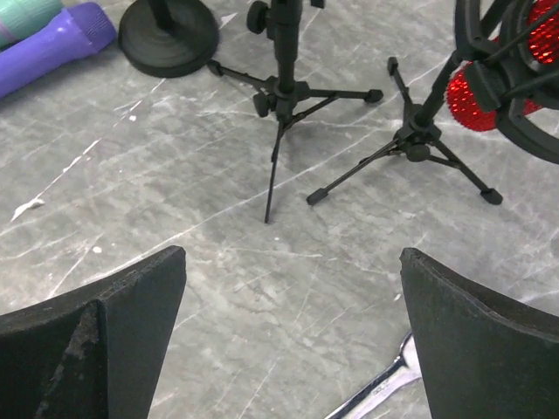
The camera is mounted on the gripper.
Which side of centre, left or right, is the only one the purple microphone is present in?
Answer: left
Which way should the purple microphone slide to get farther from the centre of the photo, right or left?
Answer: left
